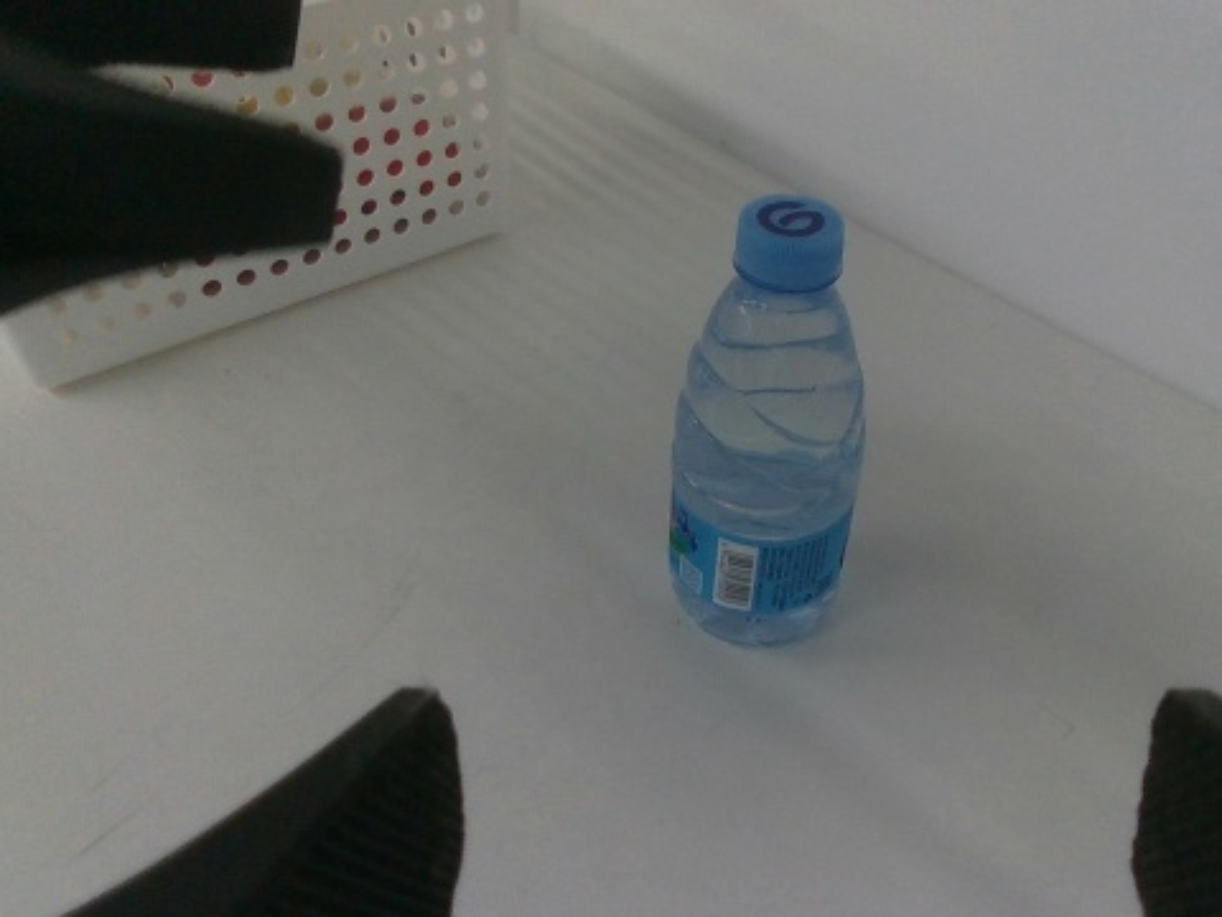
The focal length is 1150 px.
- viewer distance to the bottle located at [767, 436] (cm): 35.8
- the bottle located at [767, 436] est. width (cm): 6.1
